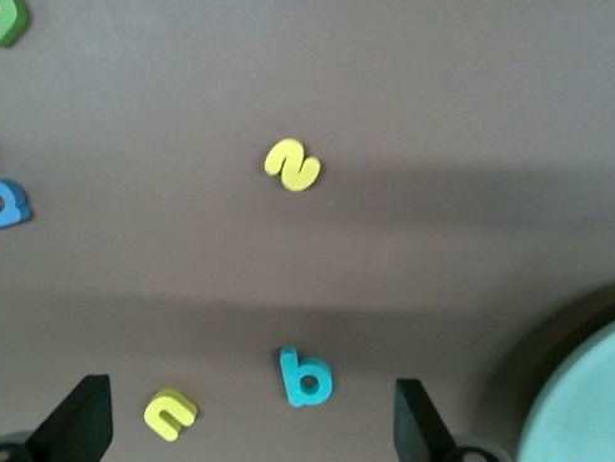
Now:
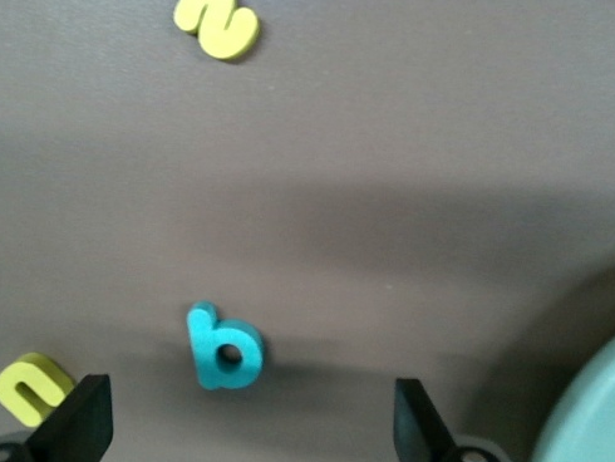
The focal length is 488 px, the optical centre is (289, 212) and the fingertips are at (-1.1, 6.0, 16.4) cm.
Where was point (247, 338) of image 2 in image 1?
[322, 370]
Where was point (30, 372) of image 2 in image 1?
[168, 402]
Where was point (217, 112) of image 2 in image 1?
[296, 223]
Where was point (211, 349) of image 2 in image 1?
[297, 379]
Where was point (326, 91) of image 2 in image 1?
[369, 204]
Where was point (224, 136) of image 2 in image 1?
[300, 238]
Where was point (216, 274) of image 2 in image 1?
[297, 328]
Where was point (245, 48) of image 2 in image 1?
[313, 182]
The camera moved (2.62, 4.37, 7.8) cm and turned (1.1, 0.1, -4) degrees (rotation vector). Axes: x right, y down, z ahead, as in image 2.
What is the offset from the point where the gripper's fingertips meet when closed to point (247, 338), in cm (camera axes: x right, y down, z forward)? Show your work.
Same point in image 1: (322, 370)
Lens distortion: small
With the camera's turn undone = (322, 370) rotated by (-1.1, -0.1, 4) degrees = (310, 382)
Disparity in x = 310 − 247 = 63 px
Pixels from centre = 310 − 289 = 21 px
Depth = (focal length × move right − pixels from centre × move ahead) ÷ disparity = (488 × 2.62 − 21 × 7.8) ÷ 63 = (1278.56 − 163.8) ÷ 63 = 1114.76 ÷ 63 = 17.7 cm
Right of the camera = (x − centre x) × depth ÷ focal length = (247 − 289) × 17.7 ÷ 488 = -1.5 cm
Down from the camera = (y − centre y) × depth ÷ focal length = (338 − 212) × 17.7 ÷ 488 = 4.6 cm
From the fingertips = (right, down, depth) − fingertips = (-1.5, 4.6, 17.7) − (-1.1, 6.0, 16.4) = (-0.4, -1.4, 1.3) cm
Would closing now pinch that exact spot? no
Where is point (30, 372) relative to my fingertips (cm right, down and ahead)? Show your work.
Same point in image 1: (168, 402)
Lens distortion: small
With the camera's turn undone = (168, 402) rotated by (-1.1, -0.1, 4) degrees = (153, 404)
Disparity in x = 153 − 30 = 123 px
Pixels from centre = 153 − 289 = -136 px
Depth = (focal length × move right − pixels from centre × move ahead) ÷ disparity = (488 × 2.62 − (-136) × 7.8) ÷ 123 = (1278.56 − (-1060.8)) ÷ 123 = 2339.36 ÷ 123 = 19.0 cm
Right of the camera = (x − centre x) × depth ÷ focal length = (30 − 289) × 19.0 ÷ 488 = -10.1 cm
Down from the camera = (y − centre y) × depth ÷ focal length = (372 − 212) × 19.0 ÷ 488 = 6.2 cm
From the fingertips = (right, down, depth) − fingertips = (-10.1, 6.2, 19.0) − (-1.1, 6.0, 16.4) = (-9.0, 0.2, 2.6) cm
Would closing now pinch that exact spot? no
